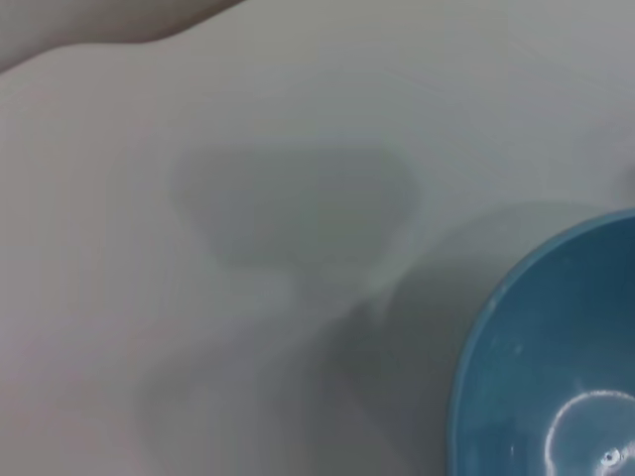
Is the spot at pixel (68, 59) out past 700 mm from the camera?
nope
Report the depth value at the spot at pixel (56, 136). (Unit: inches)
10.8 in
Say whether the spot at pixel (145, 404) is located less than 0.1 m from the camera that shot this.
nope
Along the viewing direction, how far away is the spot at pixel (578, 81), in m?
0.277 m
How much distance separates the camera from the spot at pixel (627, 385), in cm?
22.4 cm
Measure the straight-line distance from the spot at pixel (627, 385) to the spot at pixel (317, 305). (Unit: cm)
11.9 cm
